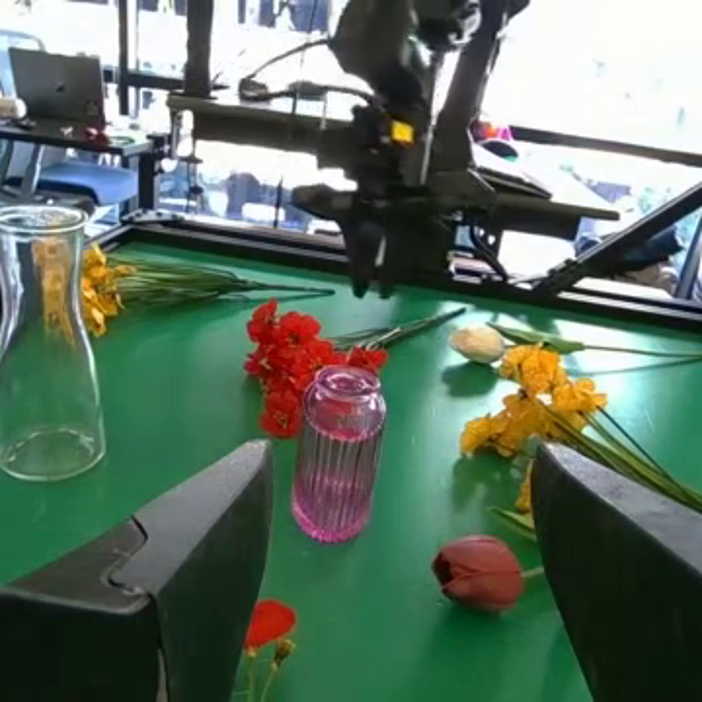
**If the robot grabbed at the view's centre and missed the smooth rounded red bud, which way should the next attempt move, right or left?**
right

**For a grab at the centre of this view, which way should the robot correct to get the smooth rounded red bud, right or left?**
right

